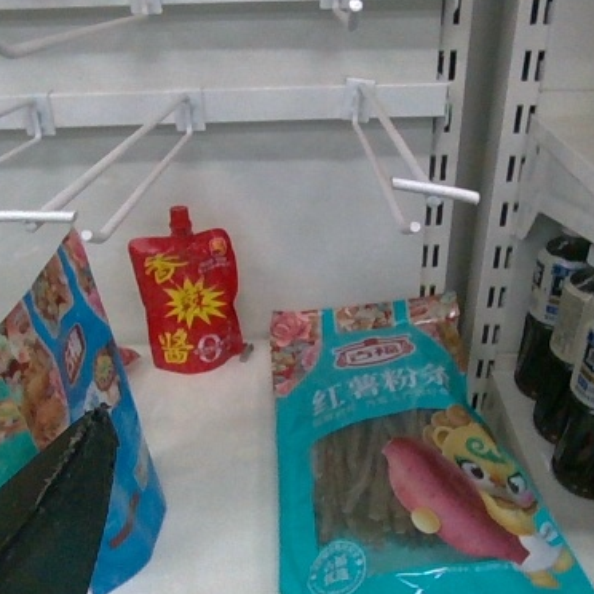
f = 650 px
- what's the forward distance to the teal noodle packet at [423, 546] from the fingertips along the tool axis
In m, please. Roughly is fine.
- That'd be 0.20 m.
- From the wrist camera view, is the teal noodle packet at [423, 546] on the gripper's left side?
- no
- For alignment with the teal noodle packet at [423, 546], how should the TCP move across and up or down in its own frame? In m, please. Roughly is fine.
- It's 0.06 m to the right and 0.29 m down.
